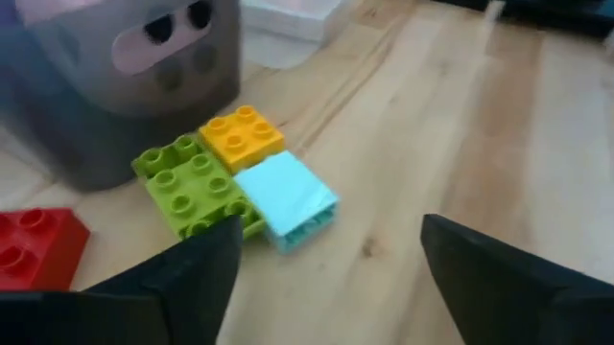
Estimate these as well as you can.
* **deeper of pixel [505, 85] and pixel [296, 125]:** Pixel [505, 85]
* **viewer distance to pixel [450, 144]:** 0.19 metres
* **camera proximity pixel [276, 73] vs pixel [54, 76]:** Pixel [54, 76]
